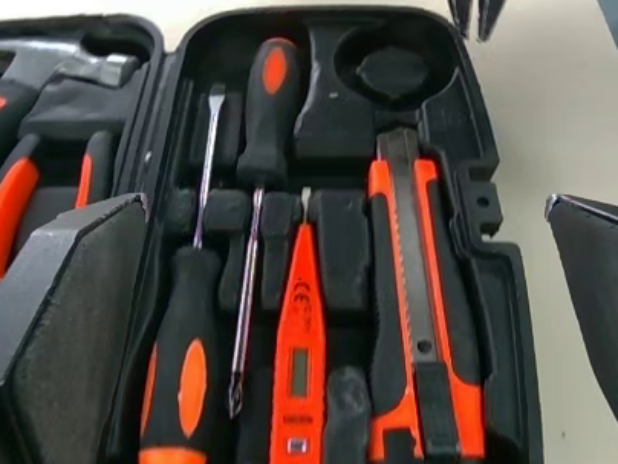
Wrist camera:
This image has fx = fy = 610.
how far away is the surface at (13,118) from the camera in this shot 27.8 cm.
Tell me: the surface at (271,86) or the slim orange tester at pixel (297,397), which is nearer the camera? the slim orange tester at pixel (297,397)
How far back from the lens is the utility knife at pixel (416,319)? About 21.8 cm from the camera.
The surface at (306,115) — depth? Approximately 27.2 cm.
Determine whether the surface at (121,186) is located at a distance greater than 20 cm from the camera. Yep.
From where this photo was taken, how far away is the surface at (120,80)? Roughly 29.4 cm from the viewpoint.
